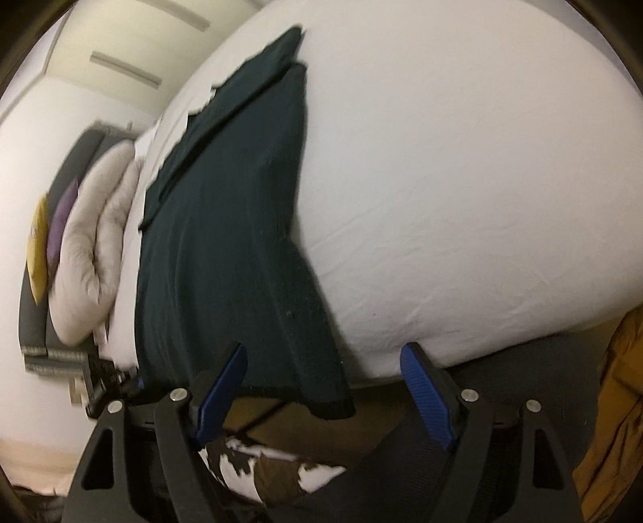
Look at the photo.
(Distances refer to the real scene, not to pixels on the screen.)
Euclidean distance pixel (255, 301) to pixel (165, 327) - 184 mm.
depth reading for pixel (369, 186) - 122 mm.
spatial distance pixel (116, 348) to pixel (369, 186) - 893 mm.
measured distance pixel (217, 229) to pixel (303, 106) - 131 mm.
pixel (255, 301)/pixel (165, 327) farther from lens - Pixel (165, 327).
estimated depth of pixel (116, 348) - 582 mm.
